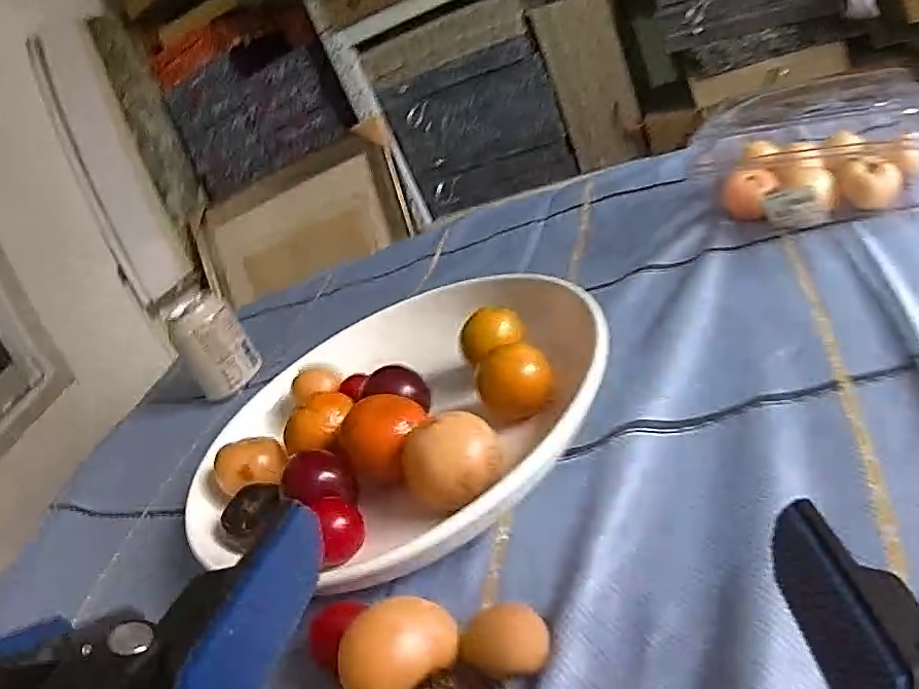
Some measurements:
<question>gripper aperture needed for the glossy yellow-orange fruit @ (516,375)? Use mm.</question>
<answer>37 mm</answer>
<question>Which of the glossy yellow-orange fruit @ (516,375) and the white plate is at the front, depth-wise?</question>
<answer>The glossy yellow-orange fruit</answer>
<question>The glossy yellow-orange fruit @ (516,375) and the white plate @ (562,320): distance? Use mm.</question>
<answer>66 mm</answer>
